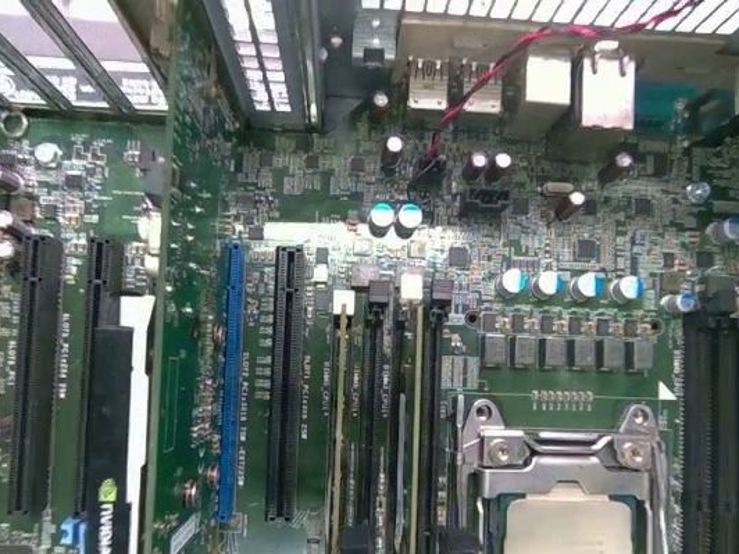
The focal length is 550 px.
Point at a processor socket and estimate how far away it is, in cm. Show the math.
Position in the image: (567, 536)
Edges: (451, 498), (669, 509)
Size in pixels = sqrt((669 - 451)**2 + (509 - 498)**2) = 218 px
Actual size ~ 7.8 cm
Distance from the camera = focal length * actual size / size in pixels = 550 * 7.8 / 218 = 19.7 cm
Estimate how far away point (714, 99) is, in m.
0.186
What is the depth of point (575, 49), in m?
0.168
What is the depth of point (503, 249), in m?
0.194
